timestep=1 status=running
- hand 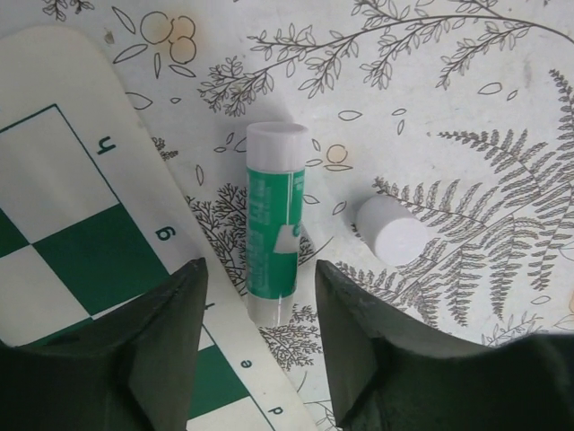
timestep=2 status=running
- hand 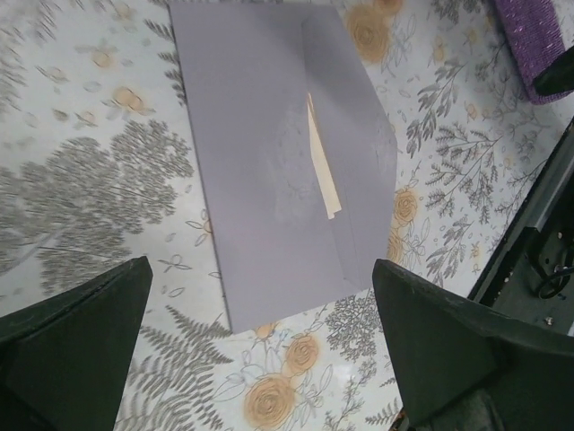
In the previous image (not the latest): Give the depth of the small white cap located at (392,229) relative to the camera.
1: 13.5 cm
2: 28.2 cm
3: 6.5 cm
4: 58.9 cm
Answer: 1: 13.5 cm
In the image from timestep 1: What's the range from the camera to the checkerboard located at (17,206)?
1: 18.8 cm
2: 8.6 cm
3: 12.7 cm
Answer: 3: 12.7 cm
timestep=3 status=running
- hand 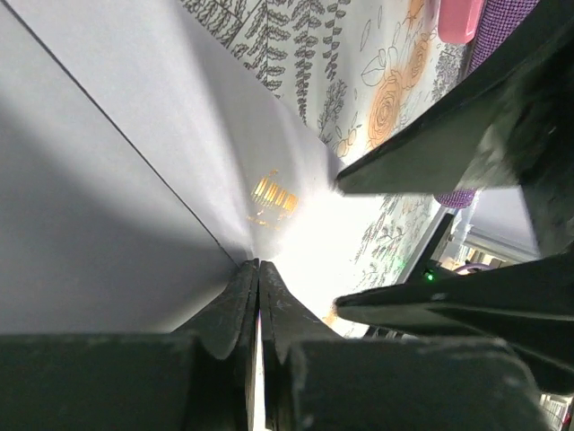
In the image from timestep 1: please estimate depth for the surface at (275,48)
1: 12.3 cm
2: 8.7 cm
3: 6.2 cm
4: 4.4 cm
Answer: 1: 12.3 cm
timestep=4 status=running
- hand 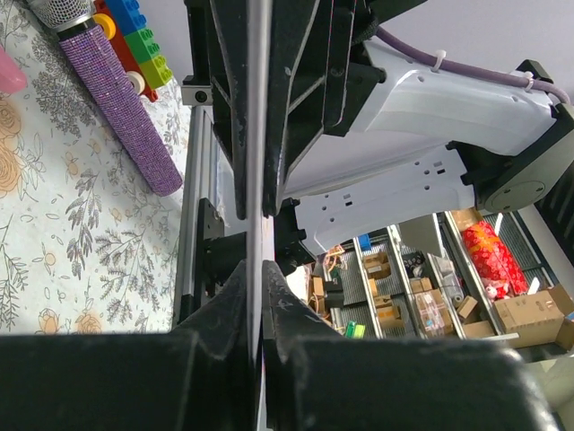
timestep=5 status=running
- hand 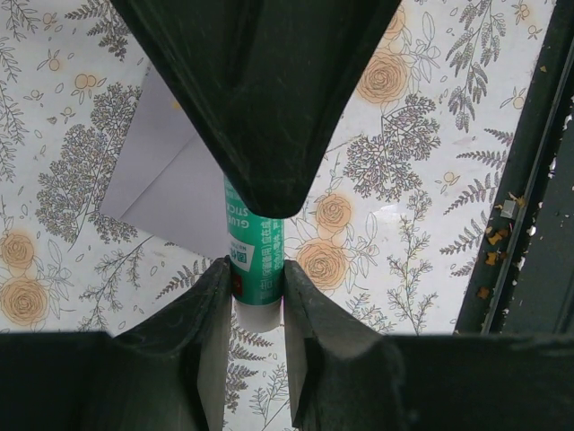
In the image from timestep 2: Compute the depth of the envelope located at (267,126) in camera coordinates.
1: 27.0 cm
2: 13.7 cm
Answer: 1: 27.0 cm
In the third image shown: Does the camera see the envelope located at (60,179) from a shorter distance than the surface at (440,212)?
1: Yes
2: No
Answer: 1: Yes
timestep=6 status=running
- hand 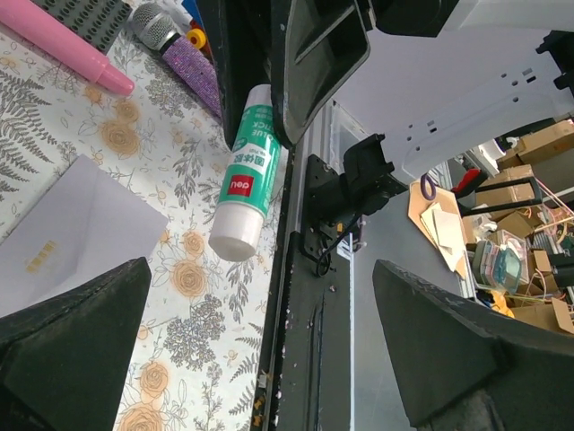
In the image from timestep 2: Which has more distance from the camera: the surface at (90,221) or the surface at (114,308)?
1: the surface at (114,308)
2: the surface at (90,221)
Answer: 2: the surface at (90,221)
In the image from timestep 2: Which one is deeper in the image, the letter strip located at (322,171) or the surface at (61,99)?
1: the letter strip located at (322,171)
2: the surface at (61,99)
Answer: 1: the letter strip located at (322,171)
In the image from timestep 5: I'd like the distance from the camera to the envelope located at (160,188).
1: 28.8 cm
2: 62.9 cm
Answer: 1: 28.8 cm
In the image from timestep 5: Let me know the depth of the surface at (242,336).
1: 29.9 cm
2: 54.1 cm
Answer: 1: 29.9 cm
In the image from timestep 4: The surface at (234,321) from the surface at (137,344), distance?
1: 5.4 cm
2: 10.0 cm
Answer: 1: 5.4 cm
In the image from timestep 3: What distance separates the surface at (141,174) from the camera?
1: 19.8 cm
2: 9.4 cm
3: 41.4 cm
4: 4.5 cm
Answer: 2: 9.4 cm
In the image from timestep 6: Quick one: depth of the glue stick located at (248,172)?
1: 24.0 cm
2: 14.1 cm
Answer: 2: 14.1 cm
